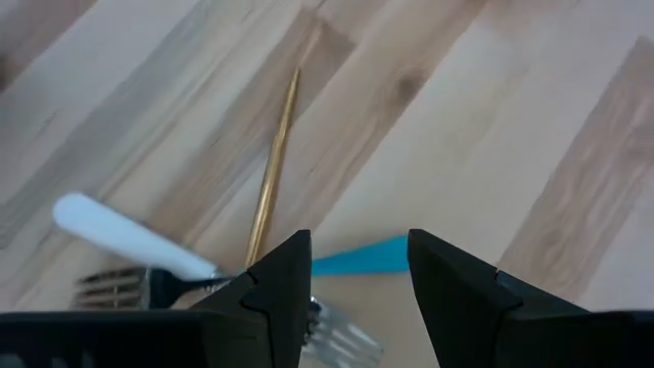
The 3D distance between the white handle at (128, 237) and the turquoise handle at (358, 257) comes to 11.5 centimeters.
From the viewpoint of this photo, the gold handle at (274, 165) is 17.6 centimeters away.
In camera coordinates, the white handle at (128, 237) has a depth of 16.4 centimeters.
